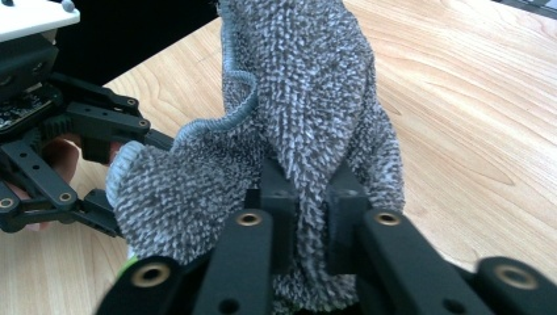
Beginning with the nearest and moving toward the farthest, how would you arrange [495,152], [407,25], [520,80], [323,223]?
[323,223] < [495,152] < [520,80] < [407,25]

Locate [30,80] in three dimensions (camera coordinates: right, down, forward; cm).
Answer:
(-13.4, -4.2, 15.4)

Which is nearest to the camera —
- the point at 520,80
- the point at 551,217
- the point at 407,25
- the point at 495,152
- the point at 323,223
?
the point at 323,223

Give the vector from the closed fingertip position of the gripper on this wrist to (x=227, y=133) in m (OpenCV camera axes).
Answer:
(-0.030, -0.019, 0.007)

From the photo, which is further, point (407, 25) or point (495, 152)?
point (407, 25)

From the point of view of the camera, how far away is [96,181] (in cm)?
29.0

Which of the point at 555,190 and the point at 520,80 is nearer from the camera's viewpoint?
the point at 555,190

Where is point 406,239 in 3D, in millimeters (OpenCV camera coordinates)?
(30, 19, 66)

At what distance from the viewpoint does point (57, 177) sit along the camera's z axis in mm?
141

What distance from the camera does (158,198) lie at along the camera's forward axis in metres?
0.10

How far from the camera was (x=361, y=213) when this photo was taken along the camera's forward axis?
0.08m

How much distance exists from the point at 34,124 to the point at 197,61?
0.23m

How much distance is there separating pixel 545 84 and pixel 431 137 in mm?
109

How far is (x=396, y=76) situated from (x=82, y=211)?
277 mm

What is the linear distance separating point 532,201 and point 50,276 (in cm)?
37.7

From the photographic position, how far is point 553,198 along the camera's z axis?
0.19m

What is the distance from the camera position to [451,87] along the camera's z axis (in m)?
0.26

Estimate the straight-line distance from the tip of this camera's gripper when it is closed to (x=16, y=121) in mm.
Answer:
154

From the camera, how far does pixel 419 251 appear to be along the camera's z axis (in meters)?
0.06

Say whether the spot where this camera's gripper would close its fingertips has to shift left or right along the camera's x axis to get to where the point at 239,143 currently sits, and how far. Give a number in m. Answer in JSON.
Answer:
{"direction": "left", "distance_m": 0.024}

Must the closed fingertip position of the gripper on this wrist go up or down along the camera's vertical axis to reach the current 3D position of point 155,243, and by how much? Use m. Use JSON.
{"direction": "down", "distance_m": 0.019}

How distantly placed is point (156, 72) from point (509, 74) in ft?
1.26

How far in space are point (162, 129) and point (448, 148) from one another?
27.6 cm

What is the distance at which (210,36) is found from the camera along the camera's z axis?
1.276ft

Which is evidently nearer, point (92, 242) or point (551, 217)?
point (551, 217)

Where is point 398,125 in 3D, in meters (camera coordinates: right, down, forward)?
(0.106, -0.029, 0.249)

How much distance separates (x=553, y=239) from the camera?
178 millimetres
